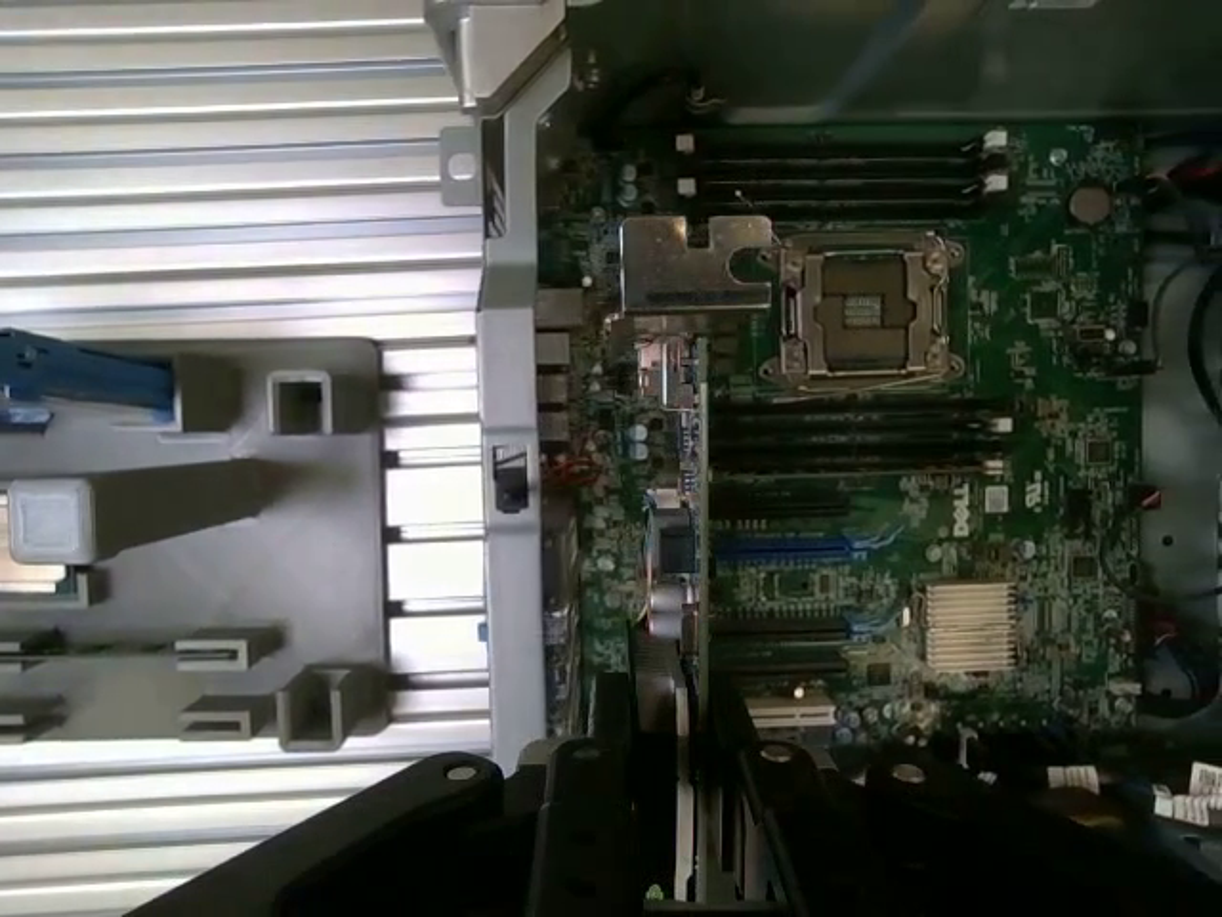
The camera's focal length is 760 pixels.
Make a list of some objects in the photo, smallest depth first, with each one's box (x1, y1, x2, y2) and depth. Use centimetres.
- blue plastic part: [0, 329, 176, 416], 26.1 cm
- silver heatsink: [924, 581, 1018, 674], 37.3 cm
- blue plastic part: [712, 529, 901, 565], 37.4 cm
- blue plastic part: [850, 613, 901, 640], 37.9 cm

